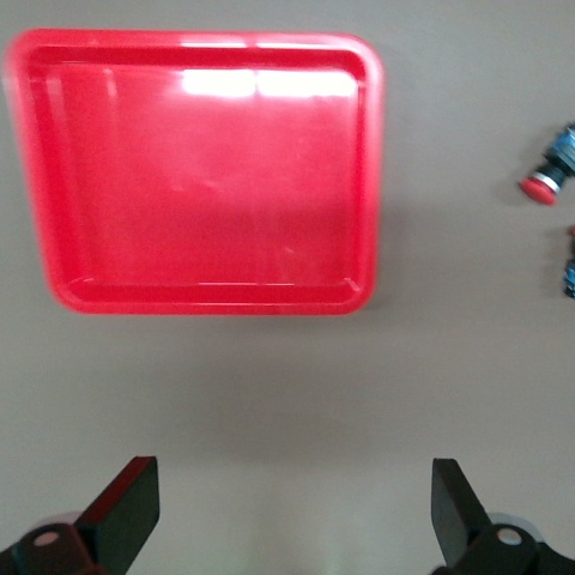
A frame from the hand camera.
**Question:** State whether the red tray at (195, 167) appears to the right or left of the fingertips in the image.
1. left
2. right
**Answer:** 1

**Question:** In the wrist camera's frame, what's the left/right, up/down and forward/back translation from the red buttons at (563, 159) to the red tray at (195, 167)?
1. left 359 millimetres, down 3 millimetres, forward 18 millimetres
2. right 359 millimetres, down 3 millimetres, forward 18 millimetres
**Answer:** 1

